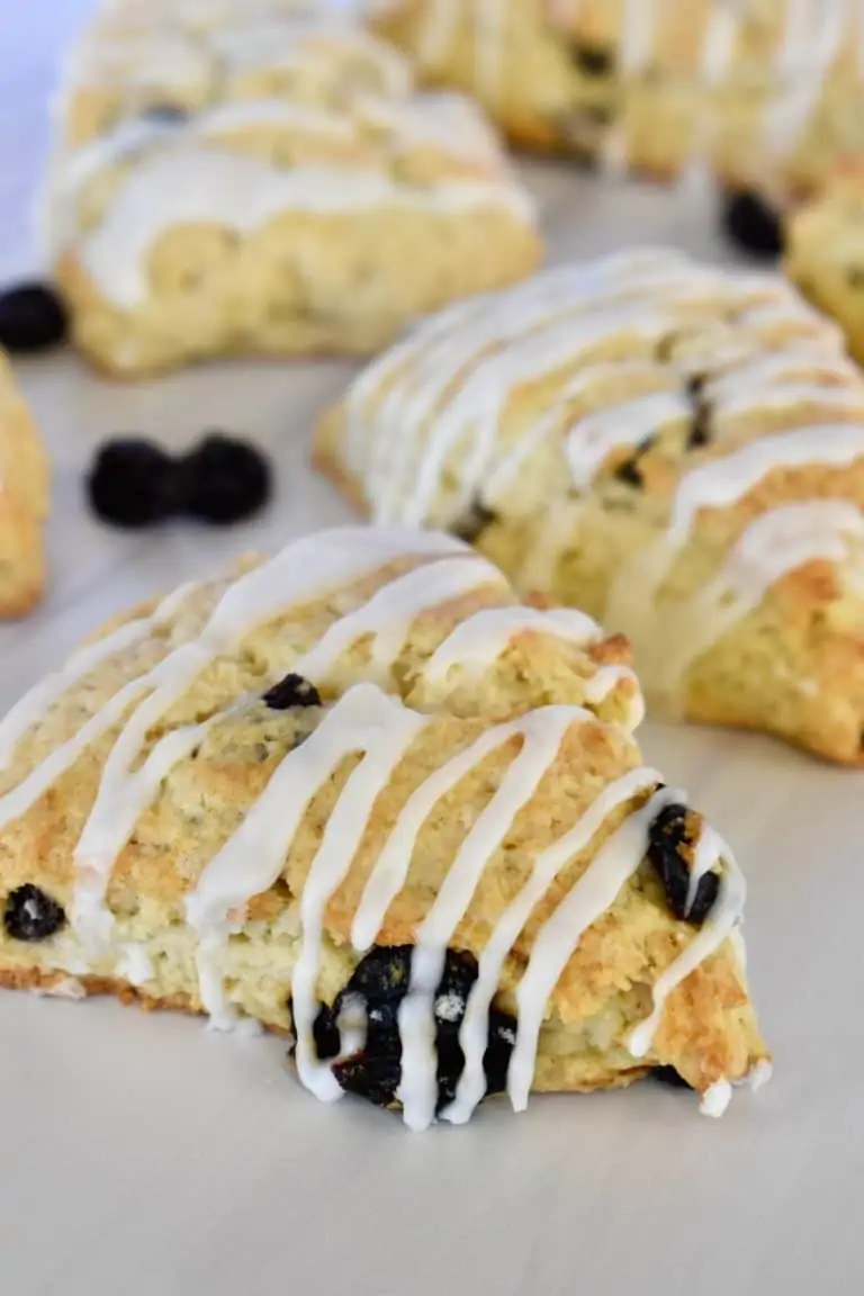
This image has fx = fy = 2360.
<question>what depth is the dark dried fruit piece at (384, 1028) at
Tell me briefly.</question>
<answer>Roughly 9.2 inches from the viewpoint.</answer>
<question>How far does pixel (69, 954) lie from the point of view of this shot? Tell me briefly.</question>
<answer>Approximately 9.6 inches.</answer>
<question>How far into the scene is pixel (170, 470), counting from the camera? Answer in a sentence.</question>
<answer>The camera is 12.0 inches from pixel (170, 470).</answer>
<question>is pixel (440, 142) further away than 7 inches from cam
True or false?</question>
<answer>True</answer>
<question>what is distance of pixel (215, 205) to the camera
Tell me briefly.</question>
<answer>13.1 inches from the camera.</answer>
